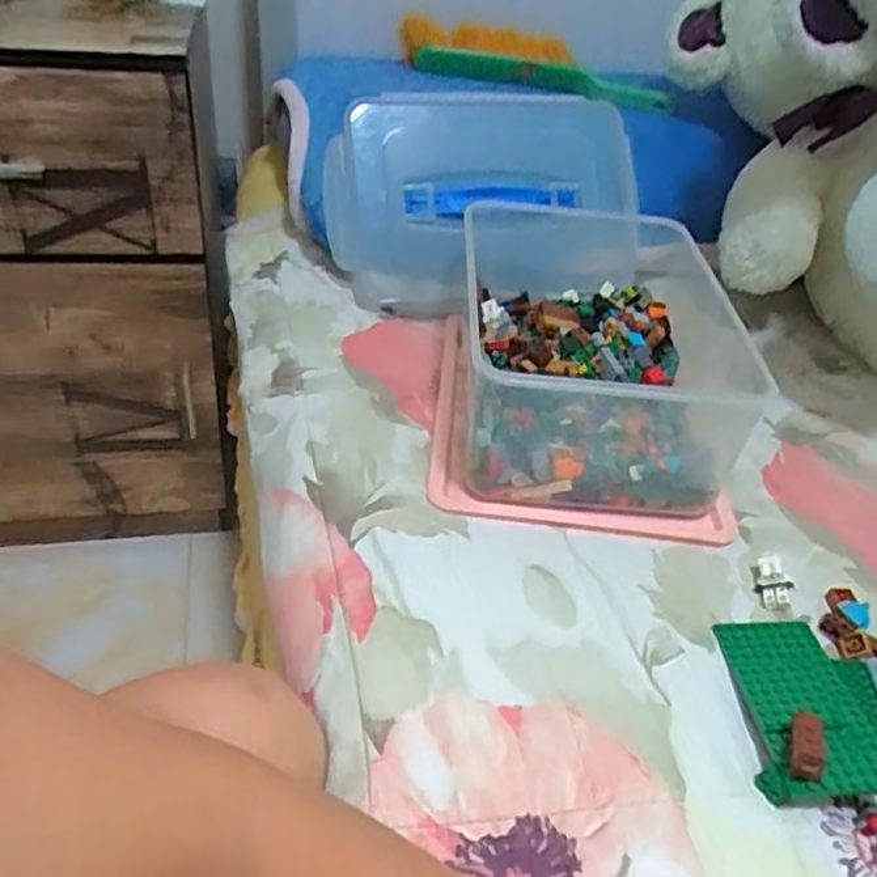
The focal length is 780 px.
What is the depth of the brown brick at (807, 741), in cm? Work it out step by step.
Endpoints: (807, 711), (807, 780)
True size ≈ 3.8 cm
Size in the image = 780 - 711 = 69 px
Distance = focal length * true size / size in the image = 780 * 3.8 / 69 = 43.0 cm
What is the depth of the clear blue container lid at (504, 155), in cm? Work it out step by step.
Endpoints: (323, 203), (637, 203)
True size ≈ 33.2 cm
Size in the image = 637 - 323 = 314 px
Distance = focal length * true size / size in the image = 780 * 33.2 / 314 = 82.5 cm
